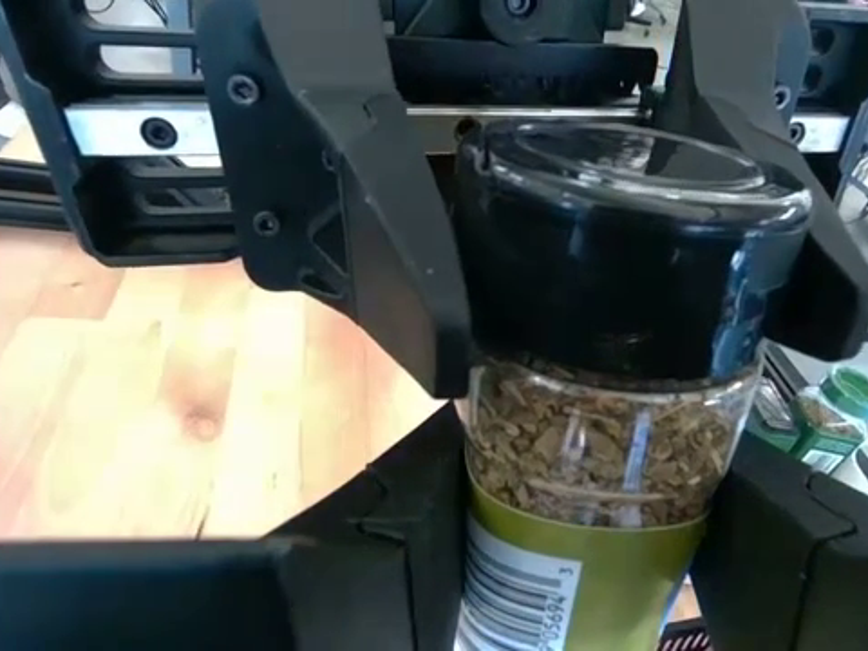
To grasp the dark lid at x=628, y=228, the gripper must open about 38 mm.
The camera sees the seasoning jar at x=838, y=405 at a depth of 422 mm.
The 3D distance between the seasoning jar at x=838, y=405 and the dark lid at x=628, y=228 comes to 431 mm.
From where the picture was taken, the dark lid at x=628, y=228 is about 57 mm away.
